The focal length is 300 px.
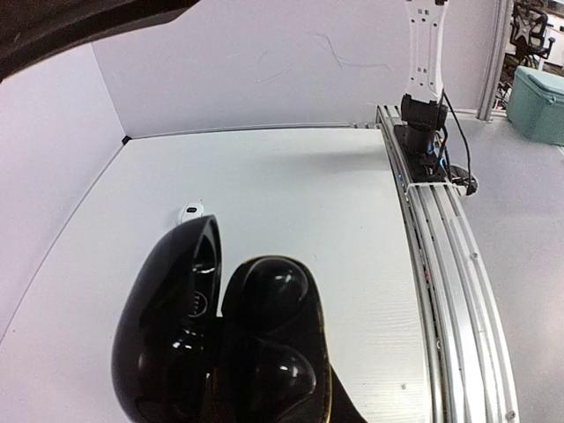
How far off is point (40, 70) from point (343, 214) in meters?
0.720

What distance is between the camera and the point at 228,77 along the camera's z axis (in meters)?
0.705

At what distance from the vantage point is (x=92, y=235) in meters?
0.543

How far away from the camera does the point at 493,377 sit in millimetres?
261

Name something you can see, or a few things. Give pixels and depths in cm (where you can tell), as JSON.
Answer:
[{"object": "metal rail", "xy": [441, 264], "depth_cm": 40.1}, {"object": "black charging case", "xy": [264, 352]}]

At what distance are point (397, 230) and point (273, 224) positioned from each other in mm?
207

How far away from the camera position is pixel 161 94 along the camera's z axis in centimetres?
74.7

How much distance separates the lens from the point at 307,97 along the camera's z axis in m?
0.728

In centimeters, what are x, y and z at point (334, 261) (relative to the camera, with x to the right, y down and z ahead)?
(9.1, 8.2, 43.9)

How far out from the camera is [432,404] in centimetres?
26.6

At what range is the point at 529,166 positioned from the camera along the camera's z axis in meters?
0.516

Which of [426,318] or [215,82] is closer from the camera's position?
[426,318]

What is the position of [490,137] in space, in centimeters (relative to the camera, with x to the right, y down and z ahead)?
(54.9, -17.5, 60.9)

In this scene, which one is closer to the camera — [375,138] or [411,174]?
[411,174]

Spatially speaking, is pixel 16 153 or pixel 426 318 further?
pixel 16 153

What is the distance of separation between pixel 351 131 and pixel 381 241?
0.332 metres

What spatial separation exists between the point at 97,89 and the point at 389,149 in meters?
0.777

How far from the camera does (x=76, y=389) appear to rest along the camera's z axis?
12.44 inches
